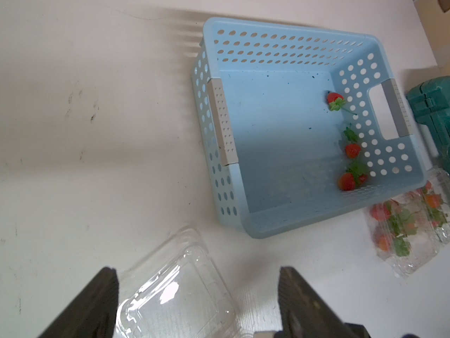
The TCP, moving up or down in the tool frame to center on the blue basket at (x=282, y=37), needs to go 67 mm up.
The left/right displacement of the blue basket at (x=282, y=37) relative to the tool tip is 106 mm right.
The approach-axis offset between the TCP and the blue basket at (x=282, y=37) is 264 mm.
